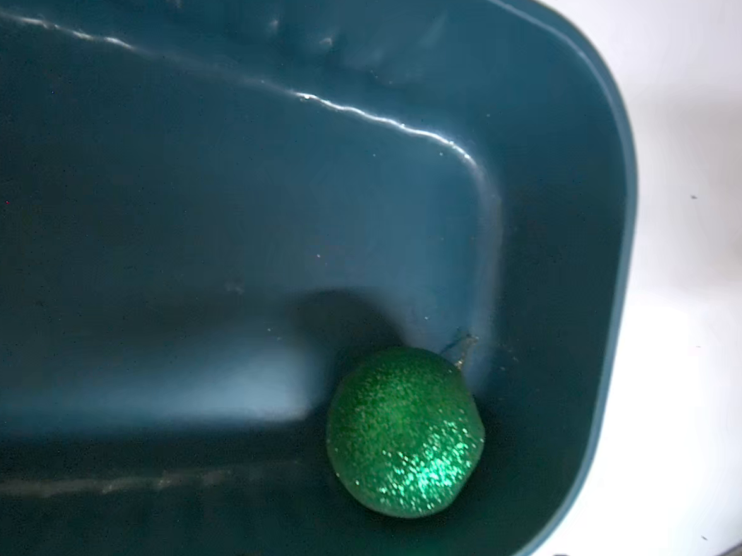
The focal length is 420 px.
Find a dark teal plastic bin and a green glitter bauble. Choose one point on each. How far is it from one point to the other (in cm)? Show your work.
Dark teal plastic bin: at (155, 187), depth ≈ 13.8 cm
Green glitter bauble: at (403, 426), depth ≈ 14.2 cm
Offset across the image ≈ 11.0 cm
Depth offset = 14.2 - 13.8 = 0.4 cm
Total distance = √(offset across the image² + depth offset²) = √(11.0² + 0.4²) = 11.0 cm
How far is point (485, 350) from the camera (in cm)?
19.5
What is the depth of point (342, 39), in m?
0.129
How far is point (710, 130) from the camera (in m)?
0.246
